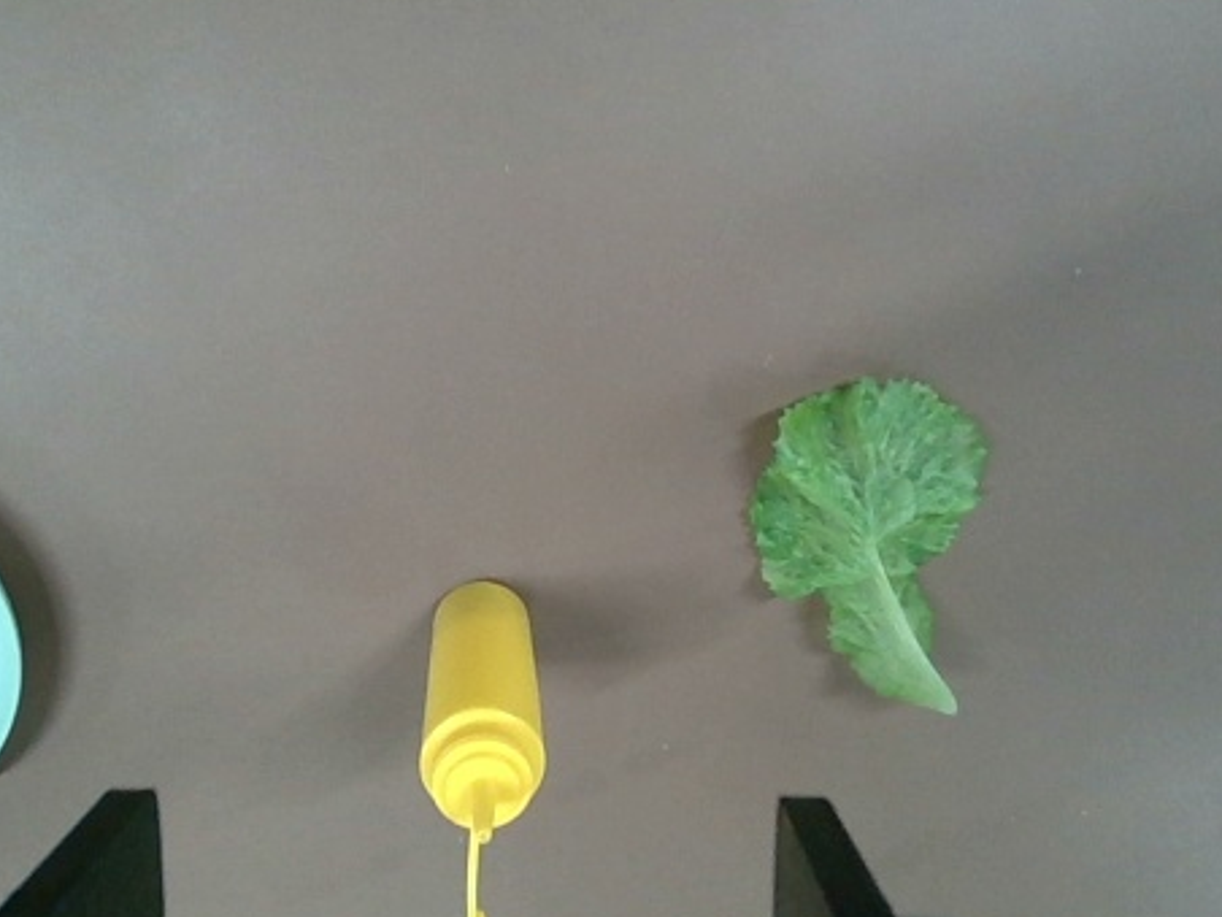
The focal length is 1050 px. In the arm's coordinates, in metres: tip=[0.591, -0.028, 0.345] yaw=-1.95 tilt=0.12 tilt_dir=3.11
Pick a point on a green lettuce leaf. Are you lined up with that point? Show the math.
Green lettuce leaf: pixel (869, 488)
Where the gripper would land: (486, 402)
Gap right in the picture ≈ 0.180 m
Gap up in the picture ≈ -0.042 m
Picture right, in the arm's axes = (cos(yaw), sin(yaw)) = (cos(-1.95), sin(-1.95)) = (-0.370, -0.929)
Picture up, in the arm's axes = (-sin(yaw), cos(yaw)) = (0.929, -0.370)
Move = gap right · picture right + gap up · picture up = 0.180 · (-0.370, -0.929) + (-0.042) · (0.929, -0.370) = (-0.106, -0.152) m
Goal = tip + move = (0.591, -0.028) + (-0.106, -0.152) = (0.485, -0.180) m
Distance to move = √((-0.106)² + (-0.152)²) = 0.185 m
Lined up (within 0.02 m)? 0.185 ≥ 0.02, so no
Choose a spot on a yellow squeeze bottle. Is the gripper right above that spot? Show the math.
Yellow squeeze bottle: pixel (482, 753)
Where the gripper would land: (486, 402)
Gap right in the picture ≈ -0.004 m
Gap up in the picture ≈ -0.103 m
Picture right, in the arm's axes = (cos(yaw), sin(yaw)) = (cos(-1.95), sin(-1.95)) = (-0.370, -0.929)
Picture up, in the arm's axes = (-sin(yaw), cos(yaw)) = (0.929, -0.370)
Move = gap right · picture right + gap up · picture up = -0.004 · (-0.370, -0.929) + (-0.103) · (0.929, -0.370) = (-0.094, 0.042) m
Goal = tip + move = (0.591, -0.028) + (-0.094, 0.042) = (0.497, 0.014) m
Distance to move = √((-0.094)² + 0.042²) = 0.103 m
Lined up (within 0.02 m)? 0.103 ≥ 0.02, so no
